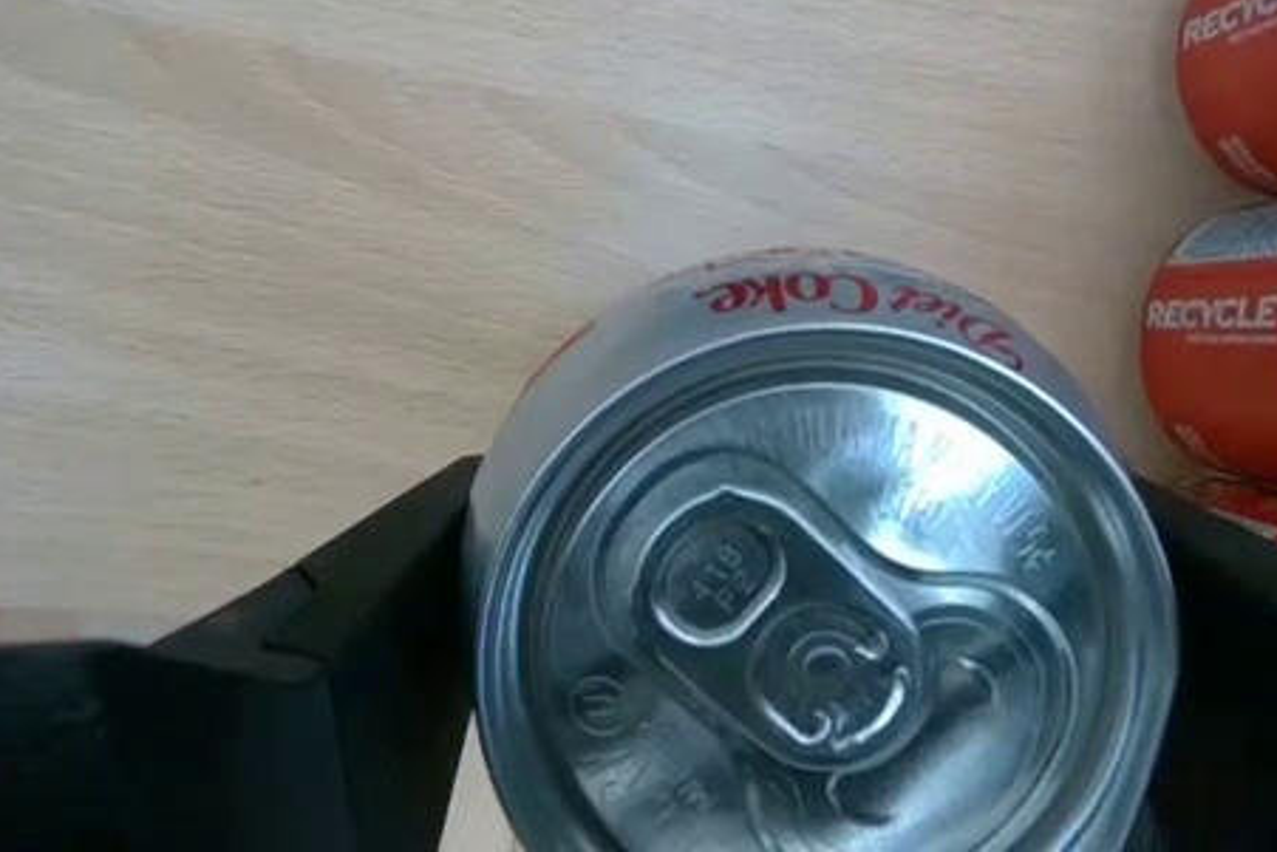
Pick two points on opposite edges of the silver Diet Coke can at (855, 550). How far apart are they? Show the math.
True size ≈ 6.1 cm
Opposite edges: (465, 550), (1162, 550)
Size in pixels = 1162 - 465 = 697 px
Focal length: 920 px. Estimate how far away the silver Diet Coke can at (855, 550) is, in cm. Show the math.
Distance = focal length × true size / size in pixels = 920 × 6.1 / 697 = 8.1 cm
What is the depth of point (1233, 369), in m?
0.186
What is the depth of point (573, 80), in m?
0.195
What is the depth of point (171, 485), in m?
0.183
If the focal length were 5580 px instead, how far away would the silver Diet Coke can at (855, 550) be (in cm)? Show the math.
Distance = focal length × true size / size in pixels = 5580 × 6.1 / 697 = 48.8 cm
